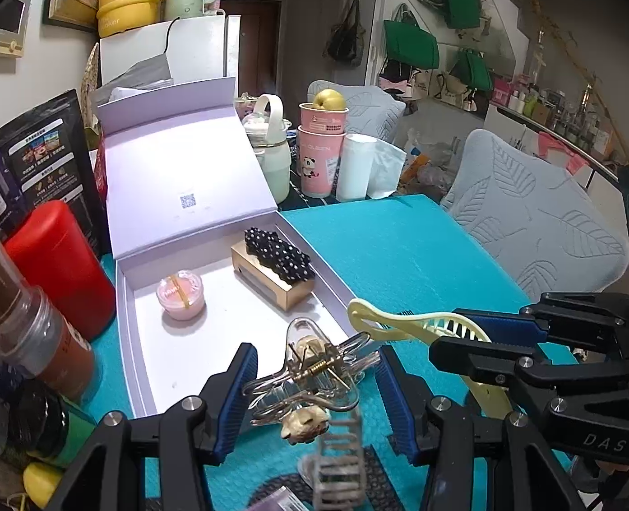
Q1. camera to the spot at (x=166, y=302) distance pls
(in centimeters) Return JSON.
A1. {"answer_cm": 26.0}

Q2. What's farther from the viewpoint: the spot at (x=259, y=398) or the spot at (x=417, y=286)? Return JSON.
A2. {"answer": "spot at (x=417, y=286)"}

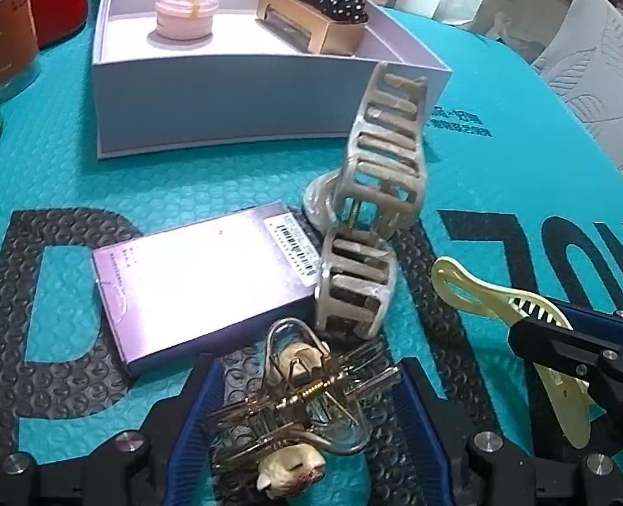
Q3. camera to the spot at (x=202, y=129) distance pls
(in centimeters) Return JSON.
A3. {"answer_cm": 20.7}

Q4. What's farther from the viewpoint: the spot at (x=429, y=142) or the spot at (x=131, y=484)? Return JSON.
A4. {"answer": "spot at (x=429, y=142)"}

